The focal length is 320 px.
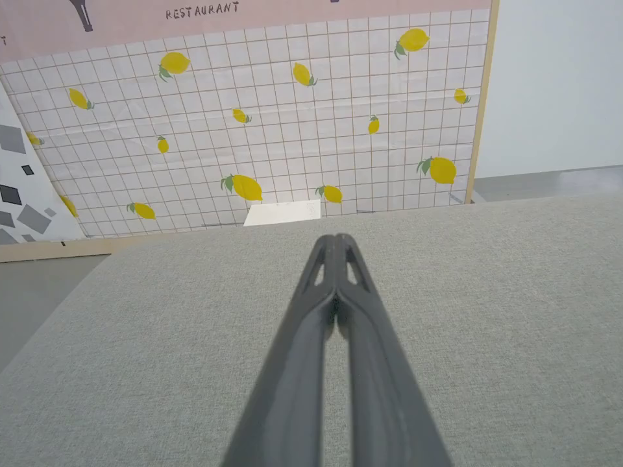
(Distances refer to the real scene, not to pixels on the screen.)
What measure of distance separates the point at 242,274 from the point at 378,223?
19.8cm

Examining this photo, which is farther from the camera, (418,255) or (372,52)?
(372,52)

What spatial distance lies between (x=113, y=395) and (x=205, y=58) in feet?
2.536

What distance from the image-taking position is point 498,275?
316mm

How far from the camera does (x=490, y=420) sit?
210 mm

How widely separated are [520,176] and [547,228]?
3.041 ft

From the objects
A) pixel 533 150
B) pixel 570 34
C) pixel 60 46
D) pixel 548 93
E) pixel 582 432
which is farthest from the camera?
pixel 533 150

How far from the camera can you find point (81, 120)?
0.868 meters

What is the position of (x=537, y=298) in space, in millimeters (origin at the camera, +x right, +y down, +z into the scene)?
(211, 61, 286)

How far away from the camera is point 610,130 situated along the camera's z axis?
3.409ft

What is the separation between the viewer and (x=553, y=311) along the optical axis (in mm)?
271

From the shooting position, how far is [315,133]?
87.9cm

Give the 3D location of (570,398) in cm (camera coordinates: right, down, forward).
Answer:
(18.1, 11.6, 21.2)

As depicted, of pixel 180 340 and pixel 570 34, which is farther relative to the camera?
pixel 570 34

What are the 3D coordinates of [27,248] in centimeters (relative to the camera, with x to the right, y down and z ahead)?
(-101.4, 5.2, 113.4)

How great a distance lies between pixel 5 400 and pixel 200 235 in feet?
0.899

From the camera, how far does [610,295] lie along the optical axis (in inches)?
10.92

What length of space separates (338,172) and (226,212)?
1.254ft

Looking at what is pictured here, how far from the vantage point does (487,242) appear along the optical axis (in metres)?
0.369

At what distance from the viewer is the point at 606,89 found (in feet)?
3.163

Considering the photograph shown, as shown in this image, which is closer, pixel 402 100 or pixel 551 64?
pixel 402 100

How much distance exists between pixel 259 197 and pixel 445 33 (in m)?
0.669

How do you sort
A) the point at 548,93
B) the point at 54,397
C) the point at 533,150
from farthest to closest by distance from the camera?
the point at 533,150
the point at 548,93
the point at 54,397
